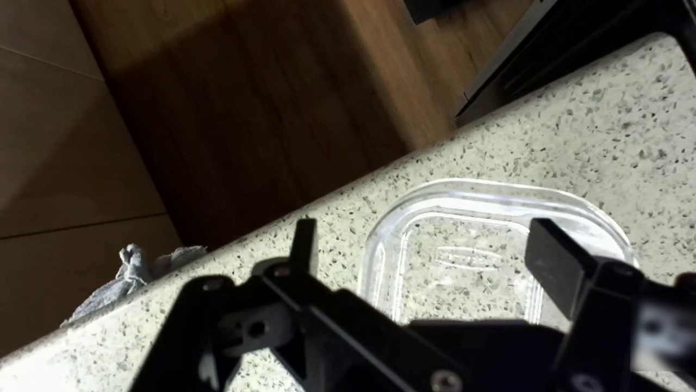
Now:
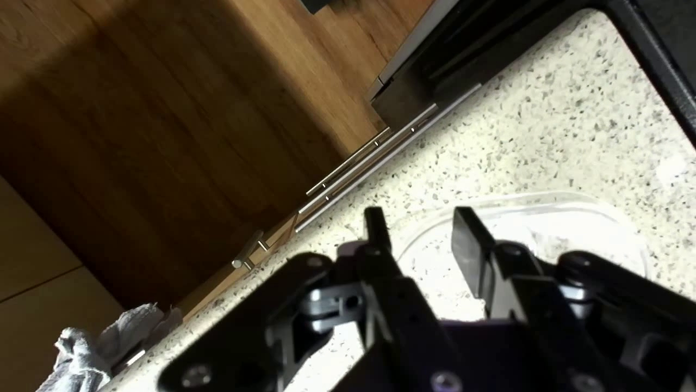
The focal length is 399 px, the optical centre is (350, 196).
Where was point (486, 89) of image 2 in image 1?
[529, 96]
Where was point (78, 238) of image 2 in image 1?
[169, 189]
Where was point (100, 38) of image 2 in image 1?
[226, 21]
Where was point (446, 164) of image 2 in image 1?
[471, 160]
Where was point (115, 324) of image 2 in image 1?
[170, 255]
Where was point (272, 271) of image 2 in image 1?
[290, 222]
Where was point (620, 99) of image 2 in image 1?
[675, 130]
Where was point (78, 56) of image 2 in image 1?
[205, 34]
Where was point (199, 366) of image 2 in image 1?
on the gripper
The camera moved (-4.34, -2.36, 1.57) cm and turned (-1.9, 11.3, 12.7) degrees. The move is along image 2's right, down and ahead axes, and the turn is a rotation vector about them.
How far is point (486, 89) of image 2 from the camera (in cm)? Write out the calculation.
Match in image 1: (529, 96)
Lens distortion: small
Without the rotation = (529, 96) rotated by (1.9, -11.3, -12.7) degrees = (417, 61)
Disparity in x = 417 - 486 = -69 px
Pixels from centre = 417 - 350 = 67 px
Depth = (focal length · move right - pixels from centre · move ahead) / disparity = (399 · (-4.34) - 67 · 1.57) / (-69) = (-1731.66 - 105.19) / (-69) = -1836.85 / (-69) = 26.6 cm
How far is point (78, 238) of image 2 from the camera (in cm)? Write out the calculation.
Match in image 1: (169, 189)
Lens distortion: small
Without the rotation = (169, 189) rotated by (1.9, -11.3, -12.7) degrees = (66, 228)
Disparity in x = 66 - 78 = -12 px
Pixels from centre = 66 - 350 = -284 px
Depth = (focal length · move right - pixels from centre · move ahead) / disparity = (399 · (-4.34) - (-284) · 1.57) / (-12) = (-1731.66 - (-445.88)) / (-12) = -1285.78 / (-12) = 107.1 cm
